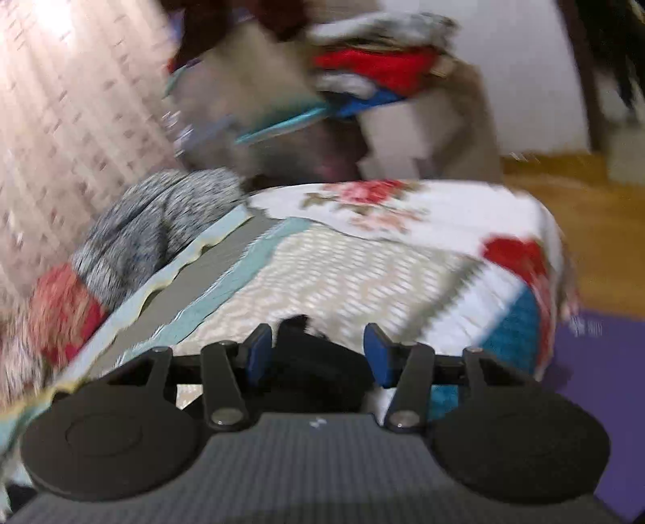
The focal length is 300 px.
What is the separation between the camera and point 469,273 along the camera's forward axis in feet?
0.79

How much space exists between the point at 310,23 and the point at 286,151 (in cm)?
32.7

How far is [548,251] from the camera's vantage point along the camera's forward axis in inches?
10.06

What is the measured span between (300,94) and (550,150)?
4.402 ft

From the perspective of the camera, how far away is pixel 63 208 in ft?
3.19

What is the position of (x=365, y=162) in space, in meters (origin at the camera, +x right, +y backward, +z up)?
(0.108, -0.622, 0.207)

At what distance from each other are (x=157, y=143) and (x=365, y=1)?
1.10m

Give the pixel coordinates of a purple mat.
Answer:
[597,383]

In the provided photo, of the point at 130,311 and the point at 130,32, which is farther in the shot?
the point at 130,32

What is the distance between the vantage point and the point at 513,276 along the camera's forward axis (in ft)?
0.73

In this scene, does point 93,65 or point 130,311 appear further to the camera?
point 93,65

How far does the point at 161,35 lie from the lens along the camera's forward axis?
3.533 feet

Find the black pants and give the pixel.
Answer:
(311, 355)

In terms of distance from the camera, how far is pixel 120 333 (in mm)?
528

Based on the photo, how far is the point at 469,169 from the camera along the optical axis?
1.853ft

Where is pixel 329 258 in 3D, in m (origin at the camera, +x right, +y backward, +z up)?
(0.017, -0.359, 0.000)

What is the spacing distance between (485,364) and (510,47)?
1550mm

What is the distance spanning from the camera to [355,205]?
18.33 inches

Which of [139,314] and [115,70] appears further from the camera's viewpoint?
[115,70]
